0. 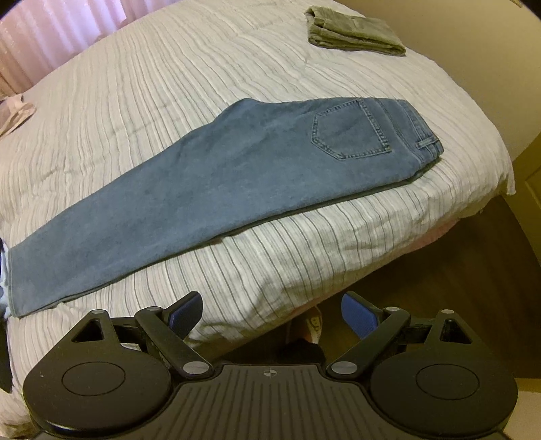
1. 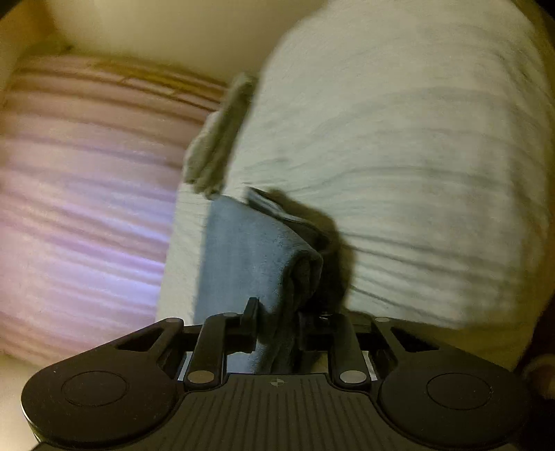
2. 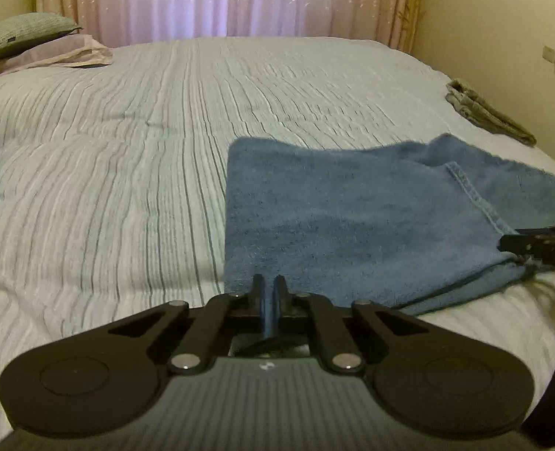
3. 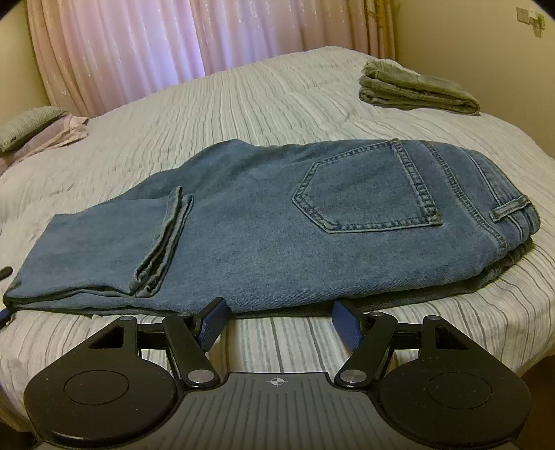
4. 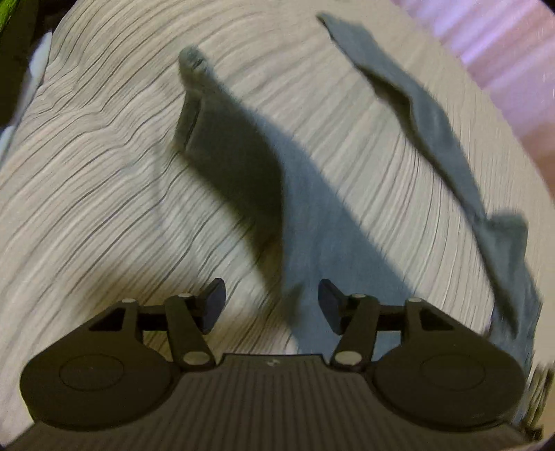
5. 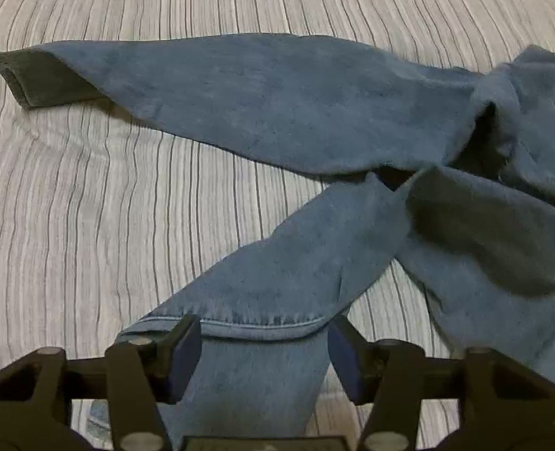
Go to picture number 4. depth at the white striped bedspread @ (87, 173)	14.7 cm.
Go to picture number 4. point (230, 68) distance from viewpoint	19.8 cm.
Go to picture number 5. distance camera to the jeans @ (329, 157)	33.6 cm.
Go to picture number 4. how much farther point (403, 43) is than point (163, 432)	37.9 cm.
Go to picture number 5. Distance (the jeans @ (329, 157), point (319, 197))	3.9 cm.
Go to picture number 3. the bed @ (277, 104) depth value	51.9 cm.
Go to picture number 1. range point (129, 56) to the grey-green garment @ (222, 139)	174.5 cm.
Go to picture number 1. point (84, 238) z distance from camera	147.3 cm.
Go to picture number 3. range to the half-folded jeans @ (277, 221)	20.8 cm.
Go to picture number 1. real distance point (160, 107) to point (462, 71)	186.8 cm.
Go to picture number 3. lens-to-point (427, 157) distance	21.0 cm.
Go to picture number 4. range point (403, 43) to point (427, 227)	44.9 cm.
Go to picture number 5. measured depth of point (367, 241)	30.2 cm.
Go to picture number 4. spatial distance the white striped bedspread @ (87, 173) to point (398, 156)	31.3 cm.
